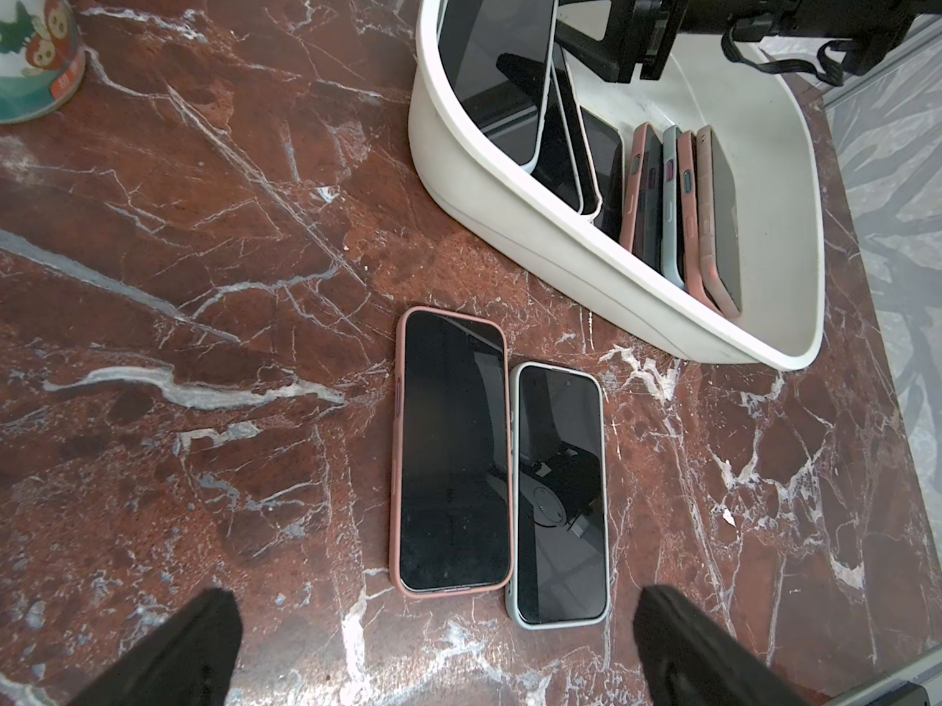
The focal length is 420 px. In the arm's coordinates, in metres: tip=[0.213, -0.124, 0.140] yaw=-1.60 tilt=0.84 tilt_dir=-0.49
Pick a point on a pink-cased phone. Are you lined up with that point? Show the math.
Pink-cased phone: at (398, 377)
Where the gripper would land if lowered vertically: (319, 544)
Gap right in the picture ≈ 0.037 m
Gap up in the picture ≈ 0.082 m
Picture right, in the arm's axes = (cos(yaw), sin(yaw)) = (cos(-1.60), sin(-1.60)) = (-0.029, -1.000)
Picture up, in the arm's axes = (-sin(yaw), cos(yaw)) = (1.000, -0.029)
Move = gap right × picture right + gap up × picture up = 0.037 × (-0.029, -1.000) + 0.082 × (1.000, -0.029) = (0.081, -0.039) m
Goal = tip + move = (0.213, -0.124) + (0.081, -0.039) = (0.294, -0.163) m
Length of the move = √(0.081² + (-0.039)²) = 0.090 m
Lined up (within 0.02 m)? 0.090 ≥ 0.02, so no
